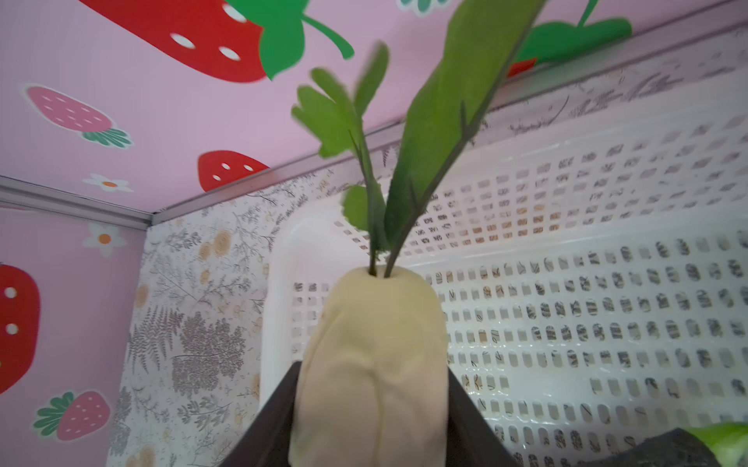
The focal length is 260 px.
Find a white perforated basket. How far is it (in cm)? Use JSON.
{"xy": [577, 244], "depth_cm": 20.3}
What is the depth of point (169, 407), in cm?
37.4
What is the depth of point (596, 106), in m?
0.221
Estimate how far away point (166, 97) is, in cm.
28.2
